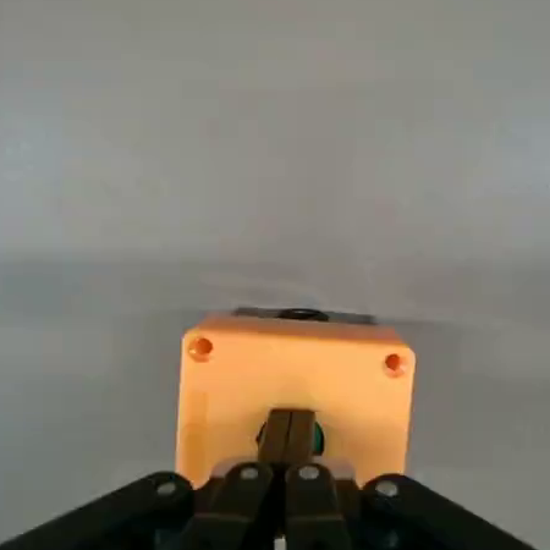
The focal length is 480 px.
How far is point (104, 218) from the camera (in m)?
0.222
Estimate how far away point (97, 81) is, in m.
0.216
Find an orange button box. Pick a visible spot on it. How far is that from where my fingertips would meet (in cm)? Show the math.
Where the fingertips would meet: pixel (293, 435), depth ≈ 15.6 cm
Orange button box: pixel (297, 391), depth ≈ 16.6 cm
Forward = object depth − fingertip depth = 16.6 − 15.6 = 1.0 cm
Right of the fingertips ≈ 0.1 cm
Down from the fingertips ≈ -1.2 cm
Total distance = √(forward² + right² + down²) = √(1.0² + 0.1² + (-1.2)²) = 1.6 cm
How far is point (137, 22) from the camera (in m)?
0.213
